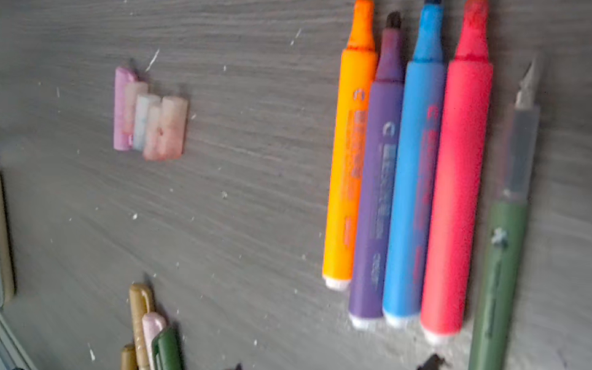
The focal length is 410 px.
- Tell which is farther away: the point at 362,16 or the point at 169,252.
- the point at 169,252
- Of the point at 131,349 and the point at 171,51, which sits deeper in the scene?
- the point at 131,349
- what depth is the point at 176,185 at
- 294 millimetres
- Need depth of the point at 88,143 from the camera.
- 391 millimetres
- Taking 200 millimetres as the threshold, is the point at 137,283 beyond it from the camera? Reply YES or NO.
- YES
